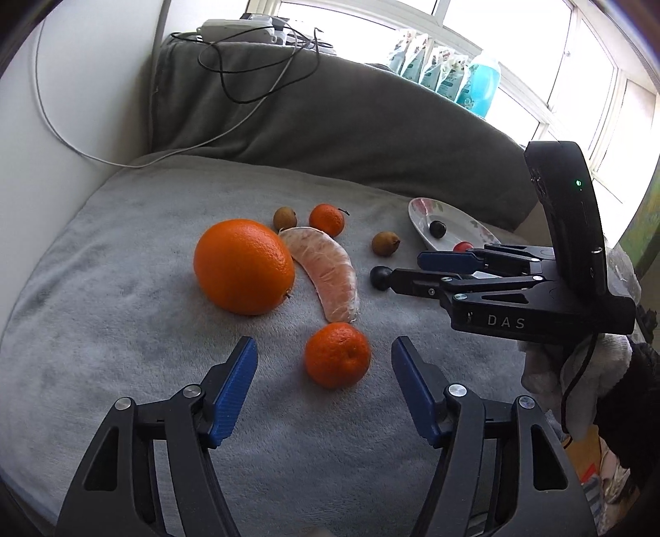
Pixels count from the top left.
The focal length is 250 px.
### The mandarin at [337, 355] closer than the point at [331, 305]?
Yep

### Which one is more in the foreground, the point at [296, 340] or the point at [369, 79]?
Looks like the point at [296, 340].

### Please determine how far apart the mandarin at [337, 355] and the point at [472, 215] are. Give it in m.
My estimate is 0.487 m.

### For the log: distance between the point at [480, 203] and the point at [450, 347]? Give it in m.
I'd say 0.398 m.

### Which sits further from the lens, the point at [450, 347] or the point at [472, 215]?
The point at [472, 215], by depth.

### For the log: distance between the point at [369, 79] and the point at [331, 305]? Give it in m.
Just about 0.337 m.

